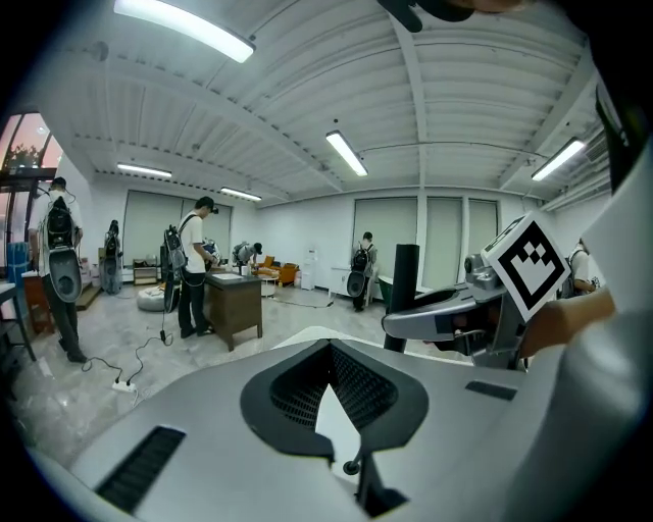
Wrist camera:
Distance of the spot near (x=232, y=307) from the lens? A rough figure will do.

1.4 m

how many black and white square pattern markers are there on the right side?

just one

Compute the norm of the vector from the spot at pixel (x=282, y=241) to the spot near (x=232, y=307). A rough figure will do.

3.9 m

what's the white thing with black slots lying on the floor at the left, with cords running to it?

it's a power strip.

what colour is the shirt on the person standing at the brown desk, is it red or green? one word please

white

